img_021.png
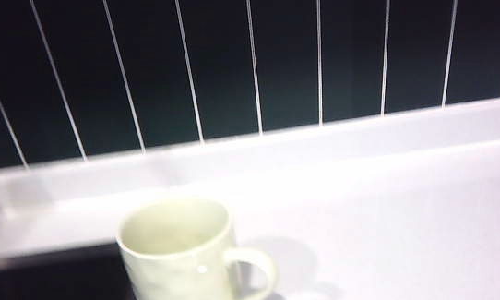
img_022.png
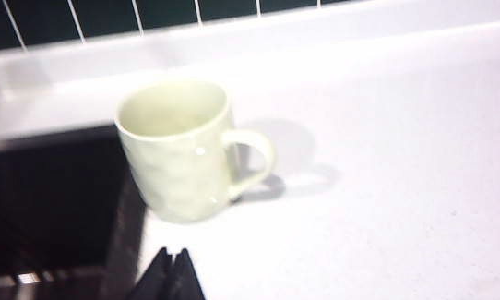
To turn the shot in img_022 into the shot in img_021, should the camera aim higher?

yes

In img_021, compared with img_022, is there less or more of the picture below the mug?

less

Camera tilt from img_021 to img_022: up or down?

down

